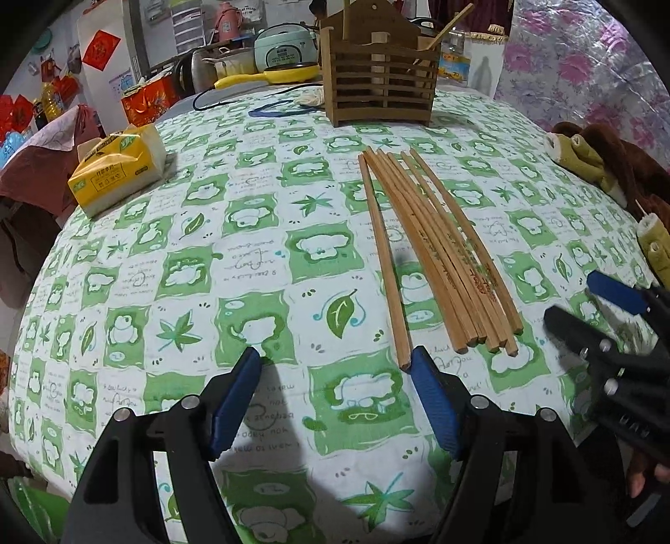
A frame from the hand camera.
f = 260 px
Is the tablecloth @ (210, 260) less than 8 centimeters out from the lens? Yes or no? no
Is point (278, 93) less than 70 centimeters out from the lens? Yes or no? yes
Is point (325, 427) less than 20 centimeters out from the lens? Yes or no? yes
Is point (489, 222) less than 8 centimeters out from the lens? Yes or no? no
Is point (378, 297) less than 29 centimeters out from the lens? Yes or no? yes
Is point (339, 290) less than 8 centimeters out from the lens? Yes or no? no
